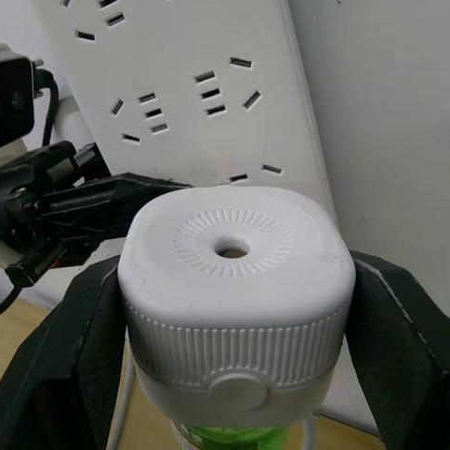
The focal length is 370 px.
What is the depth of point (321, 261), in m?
0.083
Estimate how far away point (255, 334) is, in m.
0.072
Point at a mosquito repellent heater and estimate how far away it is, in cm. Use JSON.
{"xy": [232, 282], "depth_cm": 7.9}
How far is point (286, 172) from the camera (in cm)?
14.7
